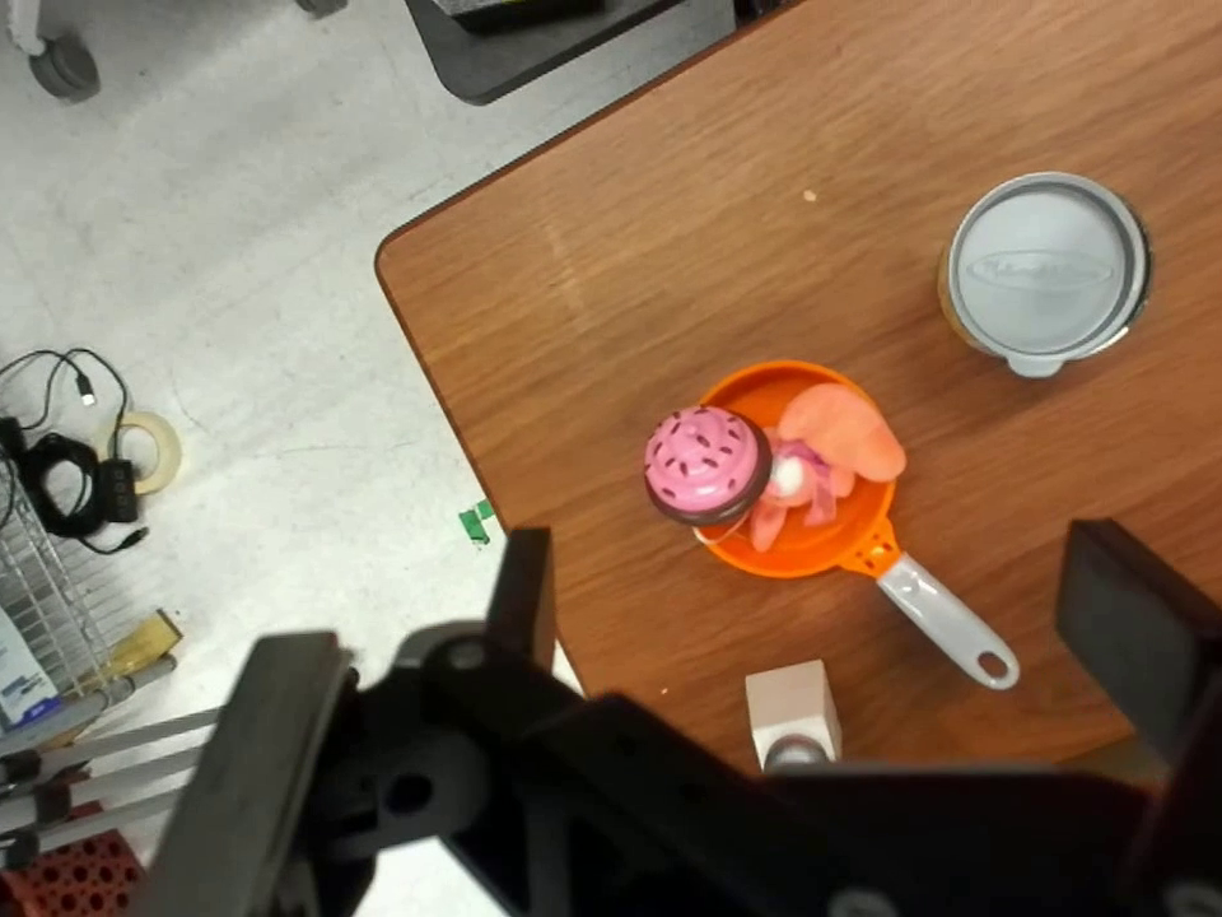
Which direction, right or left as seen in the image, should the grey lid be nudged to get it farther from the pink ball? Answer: right
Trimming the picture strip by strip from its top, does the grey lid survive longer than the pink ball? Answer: no
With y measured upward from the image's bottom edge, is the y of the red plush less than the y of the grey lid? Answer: yes
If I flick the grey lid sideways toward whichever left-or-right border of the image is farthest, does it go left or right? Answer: left
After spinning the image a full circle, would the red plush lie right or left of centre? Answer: right
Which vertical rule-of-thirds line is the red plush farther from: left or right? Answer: left
